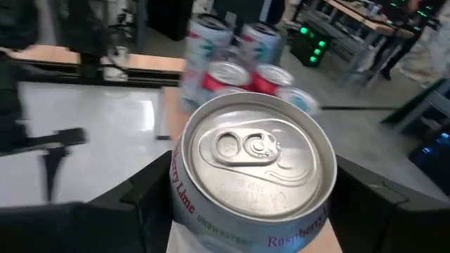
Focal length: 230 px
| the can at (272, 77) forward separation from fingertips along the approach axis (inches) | 9 |
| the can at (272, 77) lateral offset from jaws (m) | right: 0.06 |
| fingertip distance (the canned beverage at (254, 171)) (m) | 0.03 |
